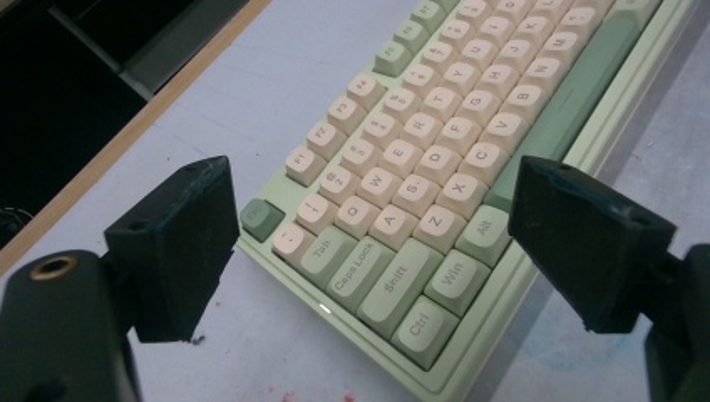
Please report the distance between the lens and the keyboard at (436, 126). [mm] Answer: ~184 mm
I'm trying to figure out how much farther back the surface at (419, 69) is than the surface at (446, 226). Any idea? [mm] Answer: ~50 mm
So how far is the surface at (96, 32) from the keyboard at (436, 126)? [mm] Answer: ~1597 mm
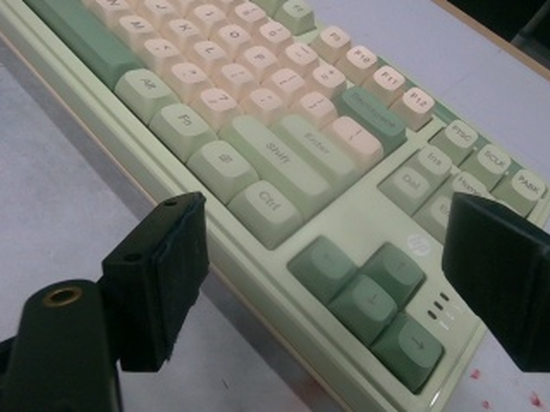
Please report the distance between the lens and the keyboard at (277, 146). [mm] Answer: ~149 mm
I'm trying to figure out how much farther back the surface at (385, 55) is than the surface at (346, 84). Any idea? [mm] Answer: ~95 mm
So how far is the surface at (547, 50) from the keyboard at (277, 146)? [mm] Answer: ~1647 mm
